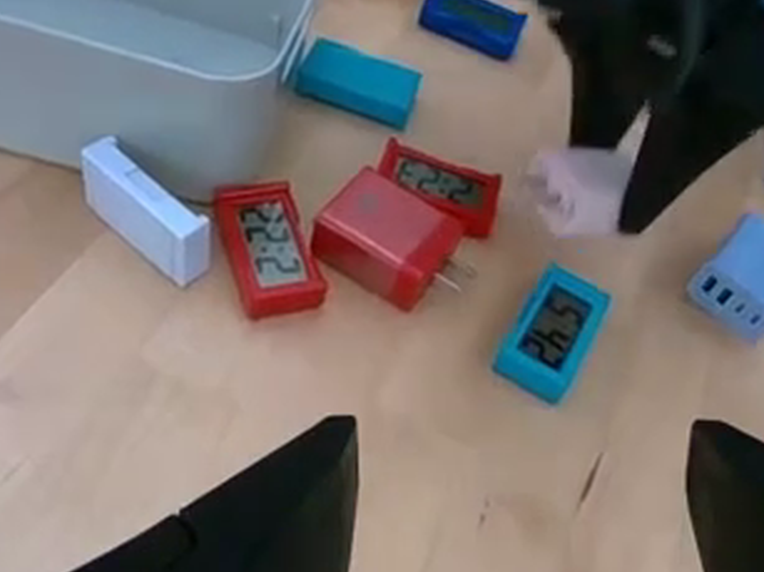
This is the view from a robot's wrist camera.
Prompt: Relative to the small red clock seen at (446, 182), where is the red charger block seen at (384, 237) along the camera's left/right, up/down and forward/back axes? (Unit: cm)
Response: 2.8 to the left, then 3.3 down, then 5.2 back

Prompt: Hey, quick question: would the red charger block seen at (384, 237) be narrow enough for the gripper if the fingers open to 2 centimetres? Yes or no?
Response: no

